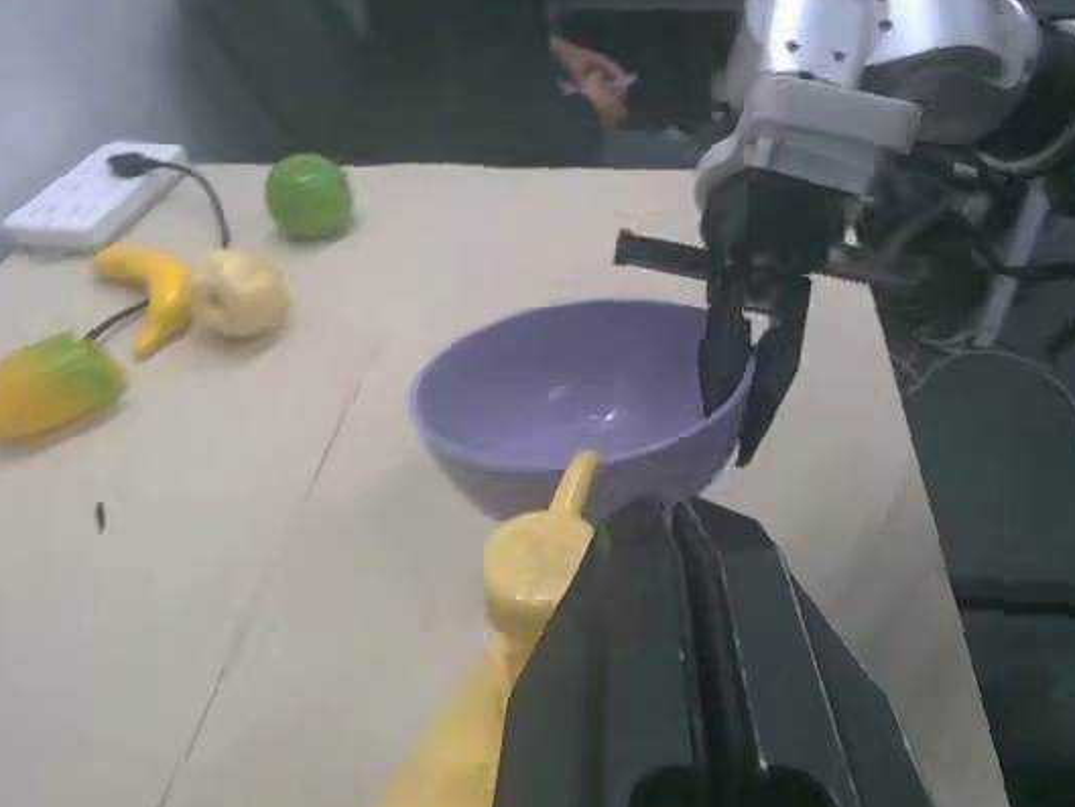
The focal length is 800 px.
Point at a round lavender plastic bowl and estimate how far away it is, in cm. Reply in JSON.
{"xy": [553, 383], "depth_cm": 37.0}
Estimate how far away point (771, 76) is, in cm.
26.1
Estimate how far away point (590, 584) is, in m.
0.076
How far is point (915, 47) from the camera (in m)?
0.283
